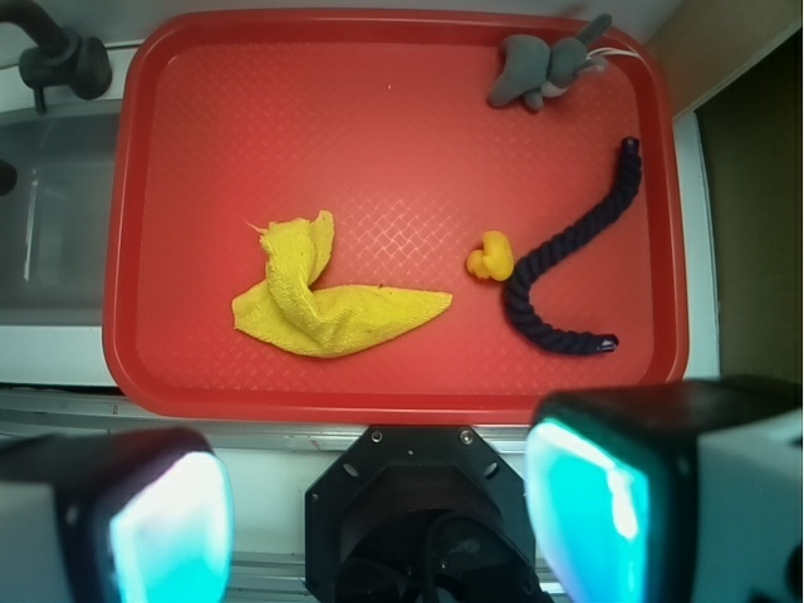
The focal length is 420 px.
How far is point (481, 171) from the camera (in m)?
0.297
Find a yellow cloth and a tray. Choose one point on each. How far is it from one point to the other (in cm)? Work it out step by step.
Yellow cloth: pixel (320, 302), depth ≈ 25.8 cm
Tray: pixel (402, 151), depth ≈ 29.8 cm
Gap across the image ≈ 12.2 cm
Depth gap = 29.8 - 25.8 = 4.0 cm
Distance = √(gap across the image² + depth gap²) = √(12.2² + 4.0²) = 12.8 cm
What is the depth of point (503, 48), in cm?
29.7
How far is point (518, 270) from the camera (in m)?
0.282
